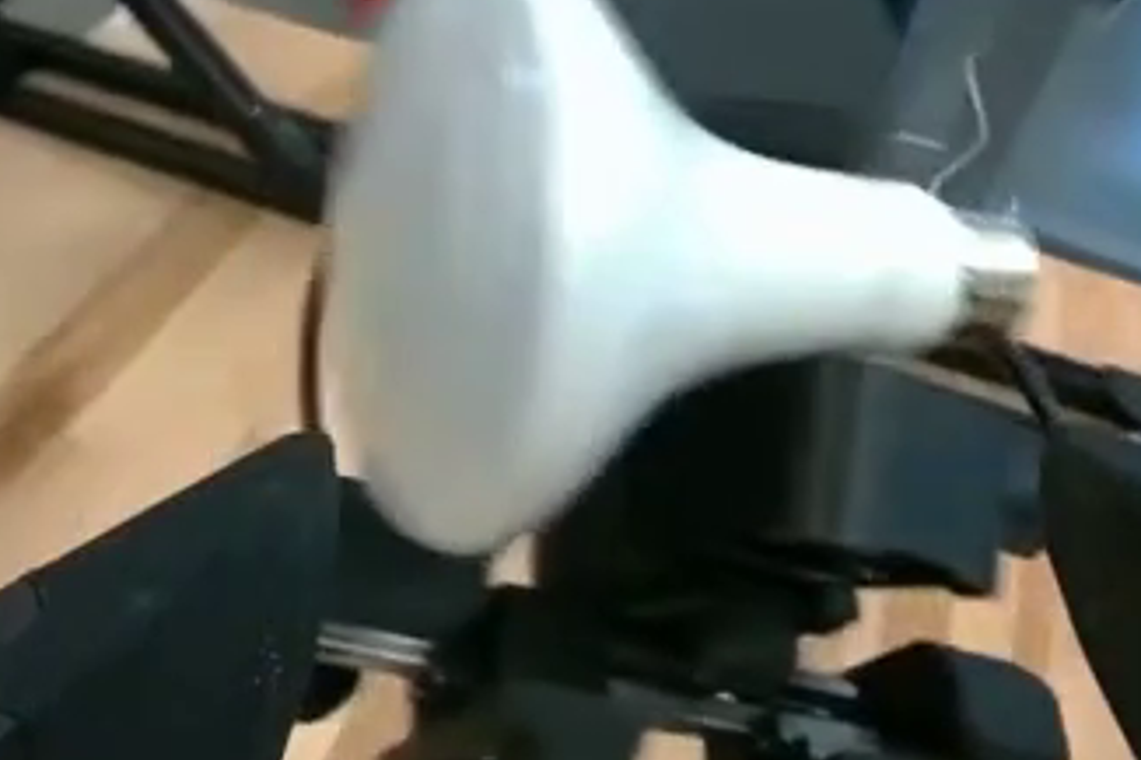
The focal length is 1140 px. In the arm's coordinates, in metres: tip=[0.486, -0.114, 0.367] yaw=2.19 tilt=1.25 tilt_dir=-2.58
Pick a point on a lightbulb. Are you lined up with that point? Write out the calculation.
Lightbulb: pixel (547, 264)
Spot straight below the gripper: below the picture
Gap right in the picture ≈ -0.018 m
Gap up in the picture ≈ 0.040 m
Picture right, in the arm's axes = (cos(yaw), sin(yaw)) = (cos(2.19), sin(2.19)) = (-0.580, 0.814)
Picture up, in the arm's axes = (-sin(yaw), cos(yaw)) = (-0.814, -0.580)
Move = gap right * picture right + gap up * picture up = -0.018 * (-0.580, 0.814) + 0.040 * (-0.814, -0.580) = (-0.022, -0.038) m
New position = tip + move = (0.486, -0.114) + (-0.022, -0.038) = (0.464, -0.152) m
Length of the move = sqrt((-0.022)^2 + (-0.038)^2) = 0.044 m
Lined up (within 0.02 m)? 0.044 >= 0.02, so no
